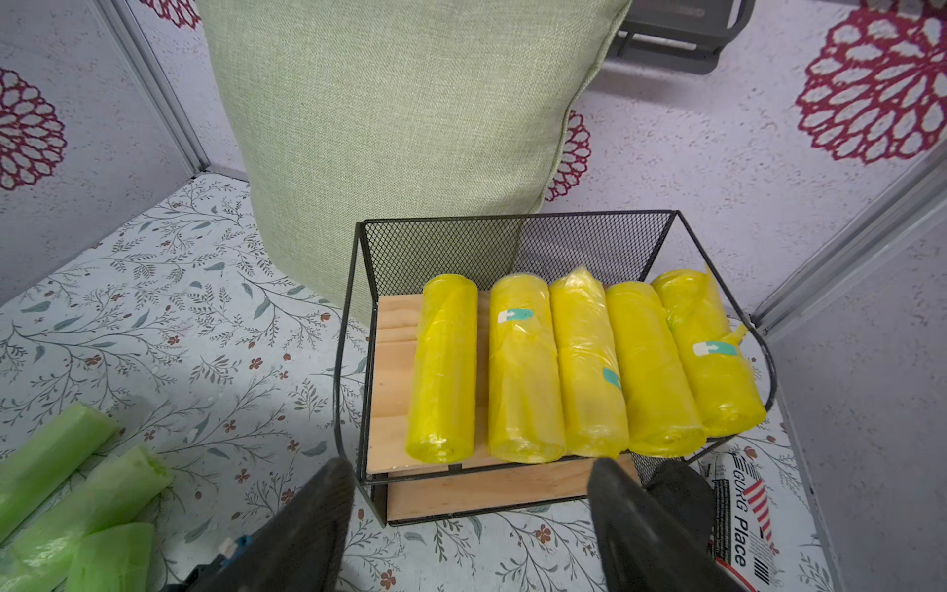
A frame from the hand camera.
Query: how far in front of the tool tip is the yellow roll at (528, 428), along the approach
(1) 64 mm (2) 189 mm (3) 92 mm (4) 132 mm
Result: (3) 92 mm
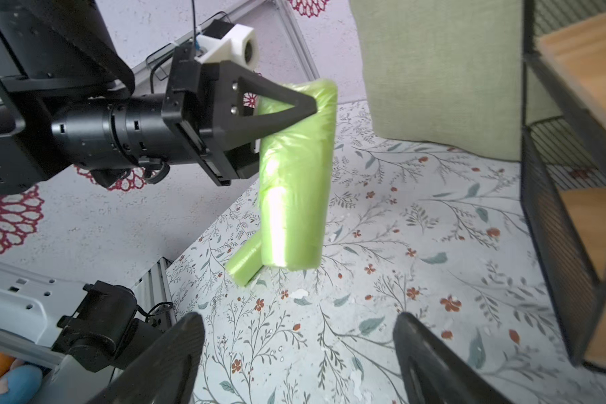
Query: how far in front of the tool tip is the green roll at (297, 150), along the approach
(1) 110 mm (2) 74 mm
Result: (1) 110 mm
